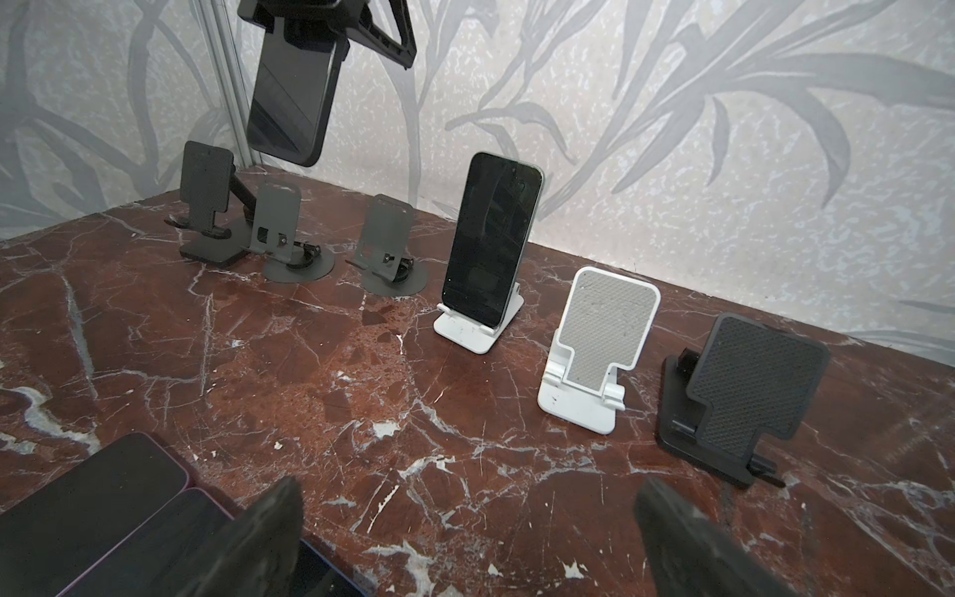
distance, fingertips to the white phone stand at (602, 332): 21.7 cm
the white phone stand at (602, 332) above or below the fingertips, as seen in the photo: above
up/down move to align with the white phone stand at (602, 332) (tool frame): down 5.8 cm
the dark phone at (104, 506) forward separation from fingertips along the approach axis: 6.8 cm
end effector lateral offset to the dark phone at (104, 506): left 22.5 cm
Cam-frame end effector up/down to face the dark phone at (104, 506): down
